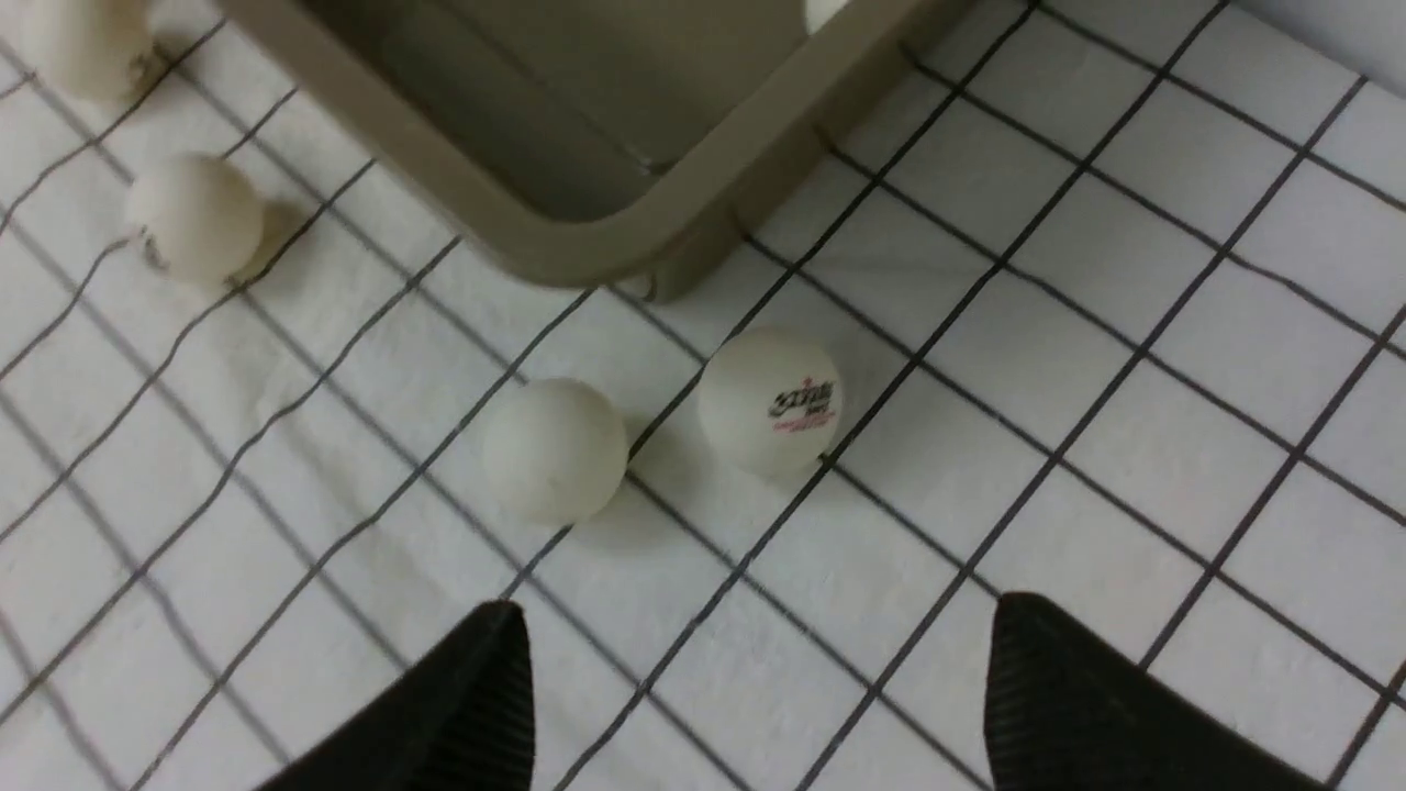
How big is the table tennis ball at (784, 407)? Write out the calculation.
True span ≈ 3.8 cm
Edges: (703, 375), (836, 428)
Span in the image = sqrt((836 - 703)^2 + (428 - 375)^2) = 143 px
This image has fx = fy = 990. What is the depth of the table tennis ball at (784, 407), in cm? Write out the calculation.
Distance = focal length * true span / span in the image = 990 * 3.8 / 143 = 26.3 cm
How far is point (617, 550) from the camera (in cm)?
28.4
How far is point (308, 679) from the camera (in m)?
0.283
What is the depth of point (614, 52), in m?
0.343
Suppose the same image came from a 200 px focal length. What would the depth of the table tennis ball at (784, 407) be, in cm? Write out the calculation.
Distance = focal length * true span / span in the image = 200 * 3.8 / 143 = 5.3 cm
